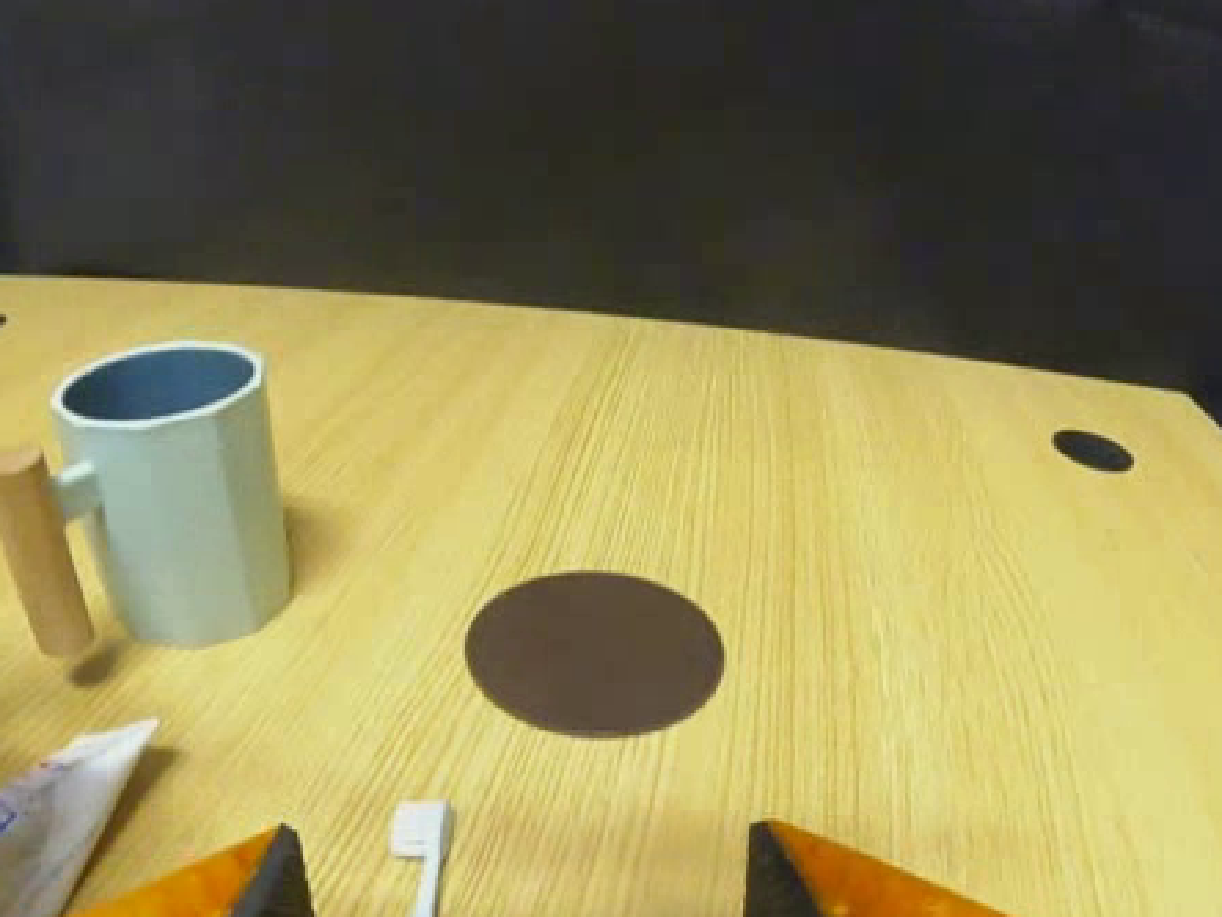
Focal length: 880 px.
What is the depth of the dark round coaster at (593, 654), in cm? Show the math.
Real size ≈ 8.5 cm
Opposite edges: (466, 655), (725, 655)
Apparent size = 725 - 466 = 259 px
Distance from the camera = focal length * real size / apparent size = 880 * 8.5 / 259 = 28.9 cm
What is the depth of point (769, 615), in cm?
30.1
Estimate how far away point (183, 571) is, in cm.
26.1
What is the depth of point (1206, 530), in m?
0.346
